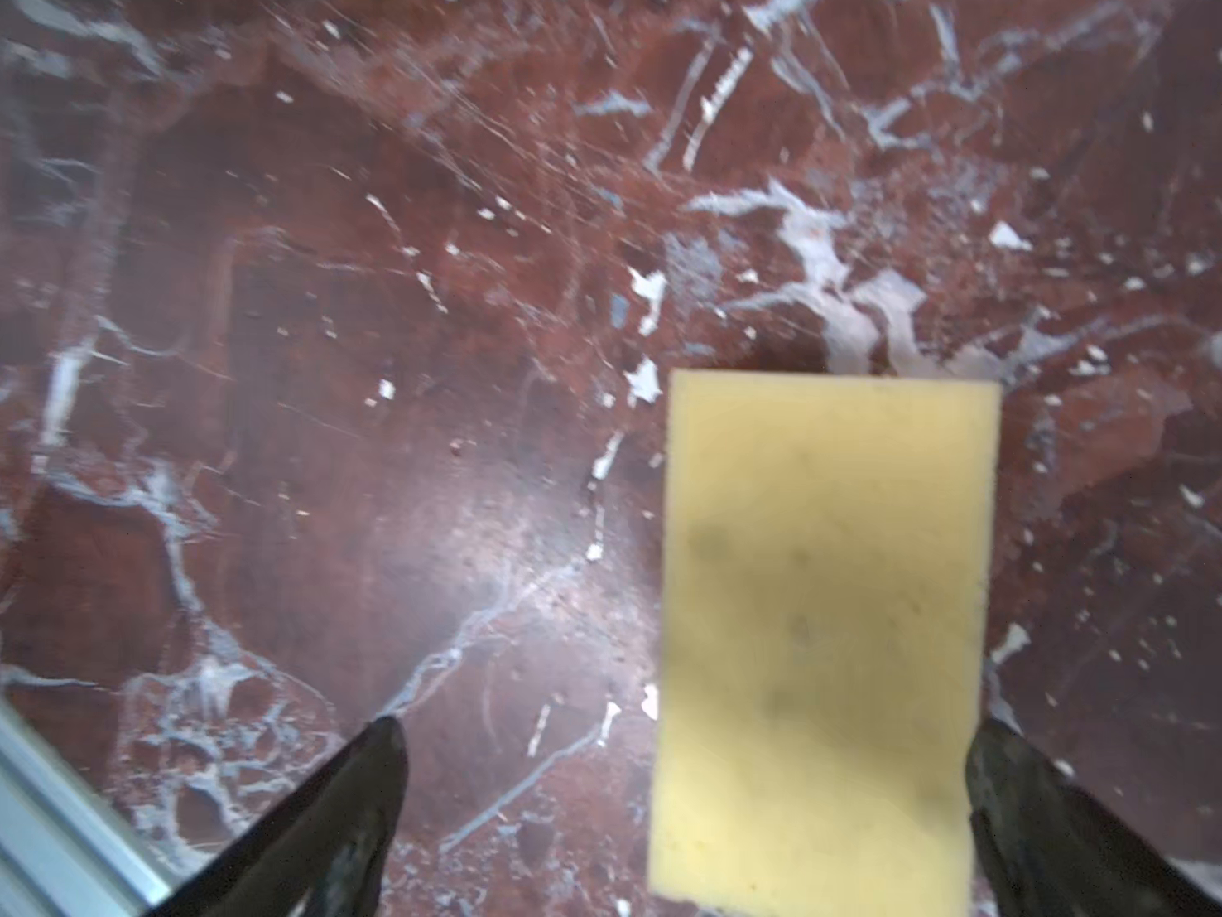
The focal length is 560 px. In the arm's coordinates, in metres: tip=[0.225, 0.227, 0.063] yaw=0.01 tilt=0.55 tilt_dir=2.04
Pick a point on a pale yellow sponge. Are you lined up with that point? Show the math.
Pale yellow sponge: pixel (821, 628)
Where the gripper would land: (713, 660)
Error right in the image ~ 0.024 m
Error up in the image ~ 0.010 m
Image right, in the arm's axes = (cos(yaw), sin(yaw)) = (cos(0.01), sin(0.01)) = (1.000, 0.010)
Image up, in the arm's axes = (-sin(yaw), cos(yaw)) = (-0.010, 1.000)
Move = error right * image right + error up * image up = 0.024 * (1.000, 0.010) + 0.010 * (-0.010, 1.000) = (0.024, 0.010) m
Goal = tip + move = (0.225, 0.227) + (0.024, 0.010) = (0.249, 0.237) m
Distance to move = sqrt(0.024**2 + 0.010**2) = 0.026 m
Lined up (within 0.02 m)? 0.026 >= 0.02, so no
